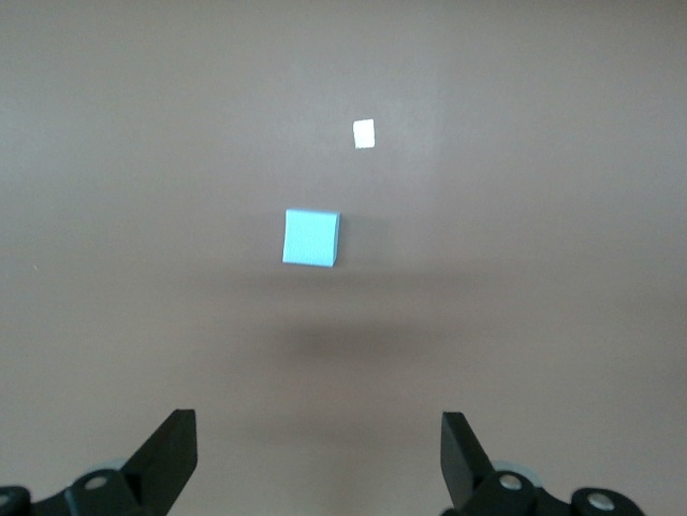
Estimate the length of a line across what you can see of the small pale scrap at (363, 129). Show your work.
Real size ≈ 3.3 cm
Edges: (363, 120), (363, 147)
Apparent size = 147 − 120 = 27 px
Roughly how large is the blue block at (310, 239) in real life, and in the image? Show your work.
Real size ≈ 6.3 cm
Edges: (308, 265), (313, 211)
Apparent size = √((313 − 308)² + (265 − 211)²) = 54 px
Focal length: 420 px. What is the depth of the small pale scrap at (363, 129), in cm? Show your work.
Distance = focal length × real size / apparent size = 420 × 3.3 / 27 = 51.3 cm
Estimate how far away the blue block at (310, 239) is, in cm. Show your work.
Distance = focal length × real size / apparent size = 420 × 6.3 / 54 = 49.0 cm
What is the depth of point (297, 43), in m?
0.503
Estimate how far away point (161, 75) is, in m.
0.515
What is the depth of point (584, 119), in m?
0.507
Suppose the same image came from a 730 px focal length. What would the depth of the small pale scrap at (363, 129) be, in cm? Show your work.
Distance = focal length × real size / apparent size = 730 × 3.3 / 27 = 89.2 cm
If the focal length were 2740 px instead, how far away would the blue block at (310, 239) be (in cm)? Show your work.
Distance = focal length × real size / apparent size = 2740 × 6.3 / 54 = 319.7 cm
